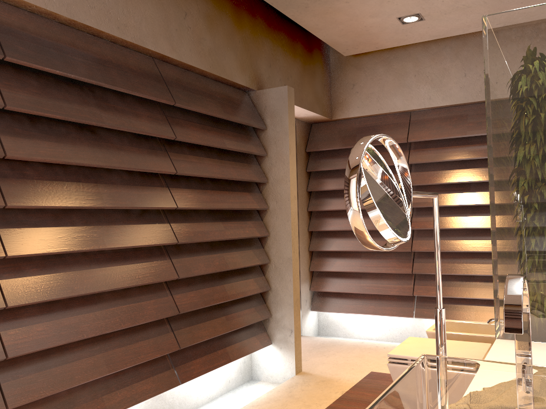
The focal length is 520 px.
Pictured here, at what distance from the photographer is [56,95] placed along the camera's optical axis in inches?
89.2

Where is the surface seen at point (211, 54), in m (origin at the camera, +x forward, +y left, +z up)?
(3.30, 0.39, 0.95)

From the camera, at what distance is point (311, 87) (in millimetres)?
4563

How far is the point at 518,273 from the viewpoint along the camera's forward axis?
6.11 ft

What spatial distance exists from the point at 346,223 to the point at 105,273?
2.77 m

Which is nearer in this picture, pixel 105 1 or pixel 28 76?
pixel 28 76

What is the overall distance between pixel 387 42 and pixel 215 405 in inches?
120

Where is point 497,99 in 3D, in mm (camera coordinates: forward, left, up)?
(1901, -827, 385)

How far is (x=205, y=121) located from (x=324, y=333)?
270 cm

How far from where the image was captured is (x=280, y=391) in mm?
3262

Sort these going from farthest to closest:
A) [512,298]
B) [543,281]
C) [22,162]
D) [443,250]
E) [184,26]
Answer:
1. [443,250]
2. [184,26]
3. [22,162]
4. [543,281]
5. [512,298]

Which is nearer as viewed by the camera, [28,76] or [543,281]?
[543,281]

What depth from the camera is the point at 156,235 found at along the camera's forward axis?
8.92ft

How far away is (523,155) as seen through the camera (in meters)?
1.86

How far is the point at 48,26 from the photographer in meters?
2.33

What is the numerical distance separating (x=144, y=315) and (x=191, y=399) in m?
0.84

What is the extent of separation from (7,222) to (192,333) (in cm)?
125

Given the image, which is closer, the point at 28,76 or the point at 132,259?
the point at 28,76

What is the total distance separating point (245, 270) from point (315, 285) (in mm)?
1538

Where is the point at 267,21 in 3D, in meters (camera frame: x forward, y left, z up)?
(3.92, 0.04, 1.38)

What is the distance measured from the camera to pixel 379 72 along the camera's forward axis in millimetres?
4707

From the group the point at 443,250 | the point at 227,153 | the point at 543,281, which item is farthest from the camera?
the point at 443,250

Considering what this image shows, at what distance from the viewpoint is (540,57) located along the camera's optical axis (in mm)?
1834
